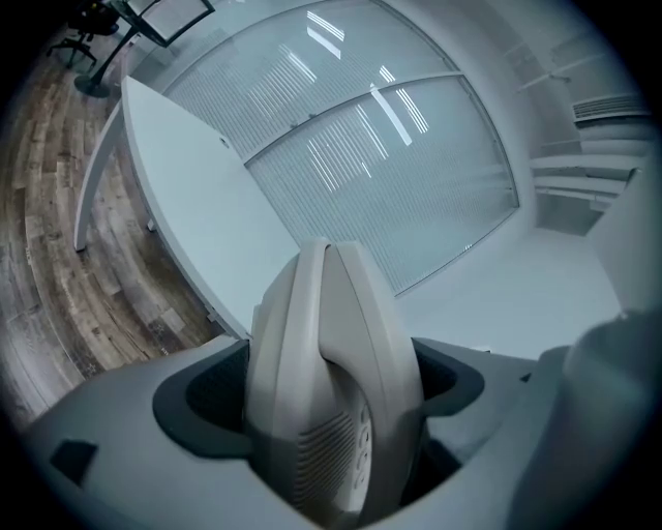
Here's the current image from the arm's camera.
<question>the depth at the surface at (x=319, y=246)? Give it in mm. Leave out the unit.</question>
<answer>103</answer>
<question>what's the real distance the surface at (x=281, y=189) to the surface at (x=409, y=244)
Give it in mm. Leave out the unit.</question>
<answer>751</answer>
<question>What is the distance between the surface at (x=327, y=262) and the surface at (x=321, y=172), measured point to point? Give it in mm. Leave out the unit.</question>
<answer>776</answer>
<question>closer to camera: the surface at (x=327, y=262) or the surface at (x=359, y=365)?</question>
<answer>surface at (x=359, y=365)</answer>
<question>distance camera the surface at (x=409, y=244)
Give it in mm. Leave out the unit.</question>
<answer>826</answer>
<question>Depth of the surface at (x=388, y=255) from the viewer? Give it in mm. Leave out the unit.</question>
<answer>843</answer>
<question>Can you tell how far the surface at (x=281, y=189) is from the camera? Give it in mm. Leave out the unit.</question>
<answer>742</answer>
<question>Measure the surface at (x=359, y=365) to the surface at (x=388, y=255), straight line. Give it in mm. Leave out the unit.</question>
<answer>841</answer>
